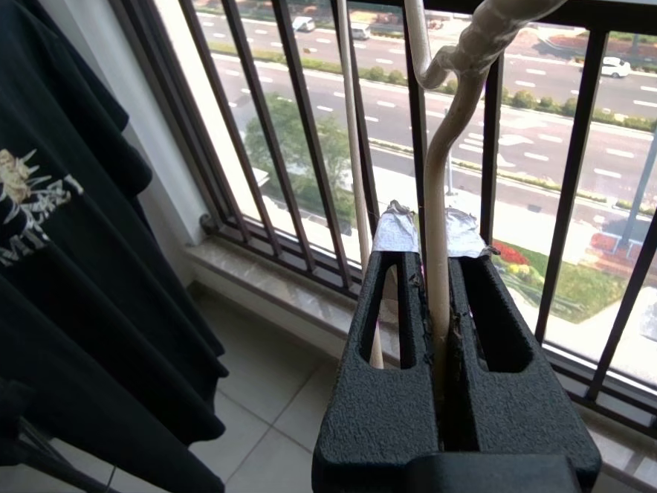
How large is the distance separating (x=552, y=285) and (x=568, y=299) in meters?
0.061

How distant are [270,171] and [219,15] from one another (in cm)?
38.5

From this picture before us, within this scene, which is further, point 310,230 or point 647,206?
point 310,230

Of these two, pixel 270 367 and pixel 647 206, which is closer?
pixel 647 206

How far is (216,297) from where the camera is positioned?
5.720 feet

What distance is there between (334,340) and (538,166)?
0.781m

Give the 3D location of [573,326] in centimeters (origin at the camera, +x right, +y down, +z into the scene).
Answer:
(48.8, 15.8, 90.2)

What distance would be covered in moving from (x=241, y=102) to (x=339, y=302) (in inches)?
22.48

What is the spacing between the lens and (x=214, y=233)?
158.4 centimetres

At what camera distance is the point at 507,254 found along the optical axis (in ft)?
2.950

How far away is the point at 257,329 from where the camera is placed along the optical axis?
65.85 inches

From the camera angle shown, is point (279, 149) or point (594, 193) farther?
point (279, 149)

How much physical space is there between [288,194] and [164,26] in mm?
480

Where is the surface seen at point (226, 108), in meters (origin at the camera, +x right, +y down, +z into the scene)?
(-0.238, -0.331, 1.190)

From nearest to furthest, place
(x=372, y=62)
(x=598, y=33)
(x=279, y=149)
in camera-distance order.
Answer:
(x=598, y=33)
(x=372, y=62)
(x=279, y=149)

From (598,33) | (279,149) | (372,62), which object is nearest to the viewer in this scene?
(598,33)

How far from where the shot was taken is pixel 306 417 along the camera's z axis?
1.420 metres

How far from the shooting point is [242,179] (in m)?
1.389

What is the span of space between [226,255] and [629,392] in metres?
1.170

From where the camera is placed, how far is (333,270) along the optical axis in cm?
134.0

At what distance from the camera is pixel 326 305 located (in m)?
1.340

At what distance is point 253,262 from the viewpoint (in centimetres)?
152.3

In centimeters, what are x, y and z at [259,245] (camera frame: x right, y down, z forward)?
(-19.7, -0.3, 149.2)
